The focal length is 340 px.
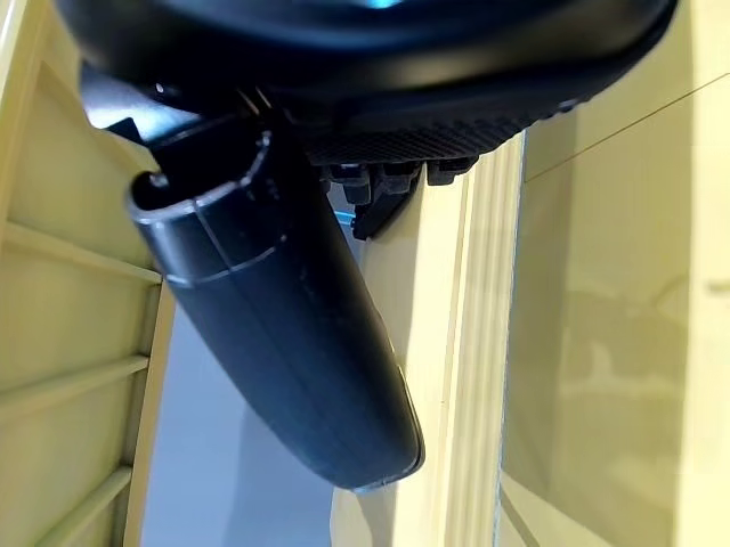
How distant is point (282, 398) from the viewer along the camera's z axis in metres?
0.06

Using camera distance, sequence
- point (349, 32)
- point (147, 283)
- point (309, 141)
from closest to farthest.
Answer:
point (349, 32)
point (309, 141)
point (147, 283)

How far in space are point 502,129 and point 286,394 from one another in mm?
62

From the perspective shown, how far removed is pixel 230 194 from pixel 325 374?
0.03 m

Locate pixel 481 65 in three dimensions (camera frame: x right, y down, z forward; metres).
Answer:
(0.016, -0.029, 0.047)

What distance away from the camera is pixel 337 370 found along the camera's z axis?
0.205ft

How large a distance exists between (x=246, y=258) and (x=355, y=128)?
29 millimetres

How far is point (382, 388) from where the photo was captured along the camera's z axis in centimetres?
6.9

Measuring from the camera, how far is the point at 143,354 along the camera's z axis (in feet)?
1.90

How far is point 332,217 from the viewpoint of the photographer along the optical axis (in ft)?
0.20

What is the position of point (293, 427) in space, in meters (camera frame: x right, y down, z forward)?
(-0.014, 0.029, 0.068)

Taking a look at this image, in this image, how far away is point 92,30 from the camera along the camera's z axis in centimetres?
4.1

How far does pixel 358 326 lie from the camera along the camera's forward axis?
0.209ft

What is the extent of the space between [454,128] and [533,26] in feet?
0.06

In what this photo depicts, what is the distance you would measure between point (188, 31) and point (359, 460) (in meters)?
0.08

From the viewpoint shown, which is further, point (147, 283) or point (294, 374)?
point (147, 283)

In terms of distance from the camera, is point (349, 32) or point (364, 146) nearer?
point (349, 32)

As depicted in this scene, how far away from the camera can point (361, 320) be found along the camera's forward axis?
2.54 inches

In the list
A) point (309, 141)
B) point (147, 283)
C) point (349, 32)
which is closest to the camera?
point (349, 32)

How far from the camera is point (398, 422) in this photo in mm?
73

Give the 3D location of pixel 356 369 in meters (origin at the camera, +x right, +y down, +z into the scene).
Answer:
(-0.001, 0.016, 0.064)

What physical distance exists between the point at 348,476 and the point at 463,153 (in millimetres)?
74

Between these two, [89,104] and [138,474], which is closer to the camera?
[89,104]
